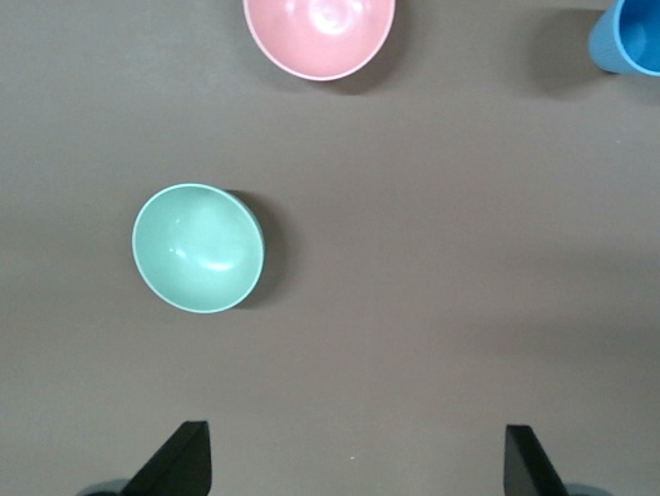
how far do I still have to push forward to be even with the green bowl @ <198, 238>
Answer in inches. 15.6
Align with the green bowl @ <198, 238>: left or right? left
